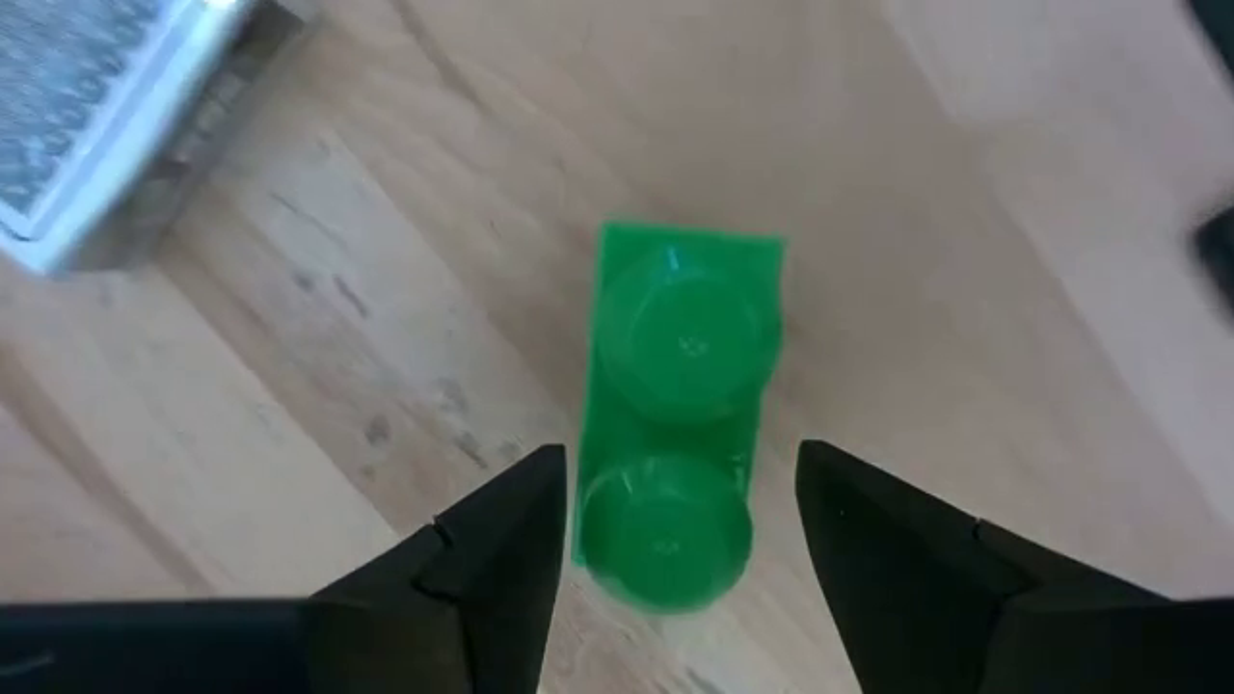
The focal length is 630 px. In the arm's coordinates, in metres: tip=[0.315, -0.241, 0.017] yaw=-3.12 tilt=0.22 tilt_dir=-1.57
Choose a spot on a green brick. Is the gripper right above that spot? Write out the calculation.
Green brick: pixel (671, 409)
Where the gripper would land: (679, 462)
Error right in the picture ~ -0.003 m
Error up in the picture ~ 0.012 m
Picture right, in the arm's axes = (cos(yaw), sin(yaw)) = (cos(-3.12), sin(-3.12)) = (-1.000, -0.022)
Picture up, in the arm's axes = (-sin(yaw), cos(yaw)) = (0.022, -1.000)
Move = error right * picture right + error up * picture up = -0.003 * (-1.000, -0.022) + 0.012 * (0.022, -1.000) = (0.003, -0.012) m
Goal = tip + move = (0.315, -0.241) + (0.003, -0.012) = (0.318, -0.253) m
Length of the move = sqrt(0.003**2 + (-0.012)**2) = 0.012 m
Lined up (within 0.02 m)? 0.012 < 0.02, so yes
